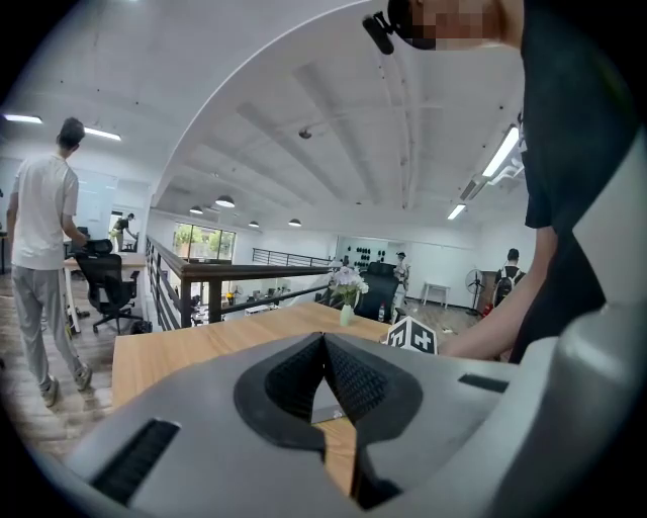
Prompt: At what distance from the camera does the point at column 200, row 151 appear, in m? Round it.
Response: ~2.94 m.

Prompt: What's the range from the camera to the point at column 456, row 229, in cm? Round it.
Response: ~417 cm.

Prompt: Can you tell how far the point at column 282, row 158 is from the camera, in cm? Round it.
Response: ~372 cm.

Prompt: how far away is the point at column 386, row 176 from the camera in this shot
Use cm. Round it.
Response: ~380 cm.

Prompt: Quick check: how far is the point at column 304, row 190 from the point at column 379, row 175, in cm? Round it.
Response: ~294 cm.

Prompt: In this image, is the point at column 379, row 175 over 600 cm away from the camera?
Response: Nope.

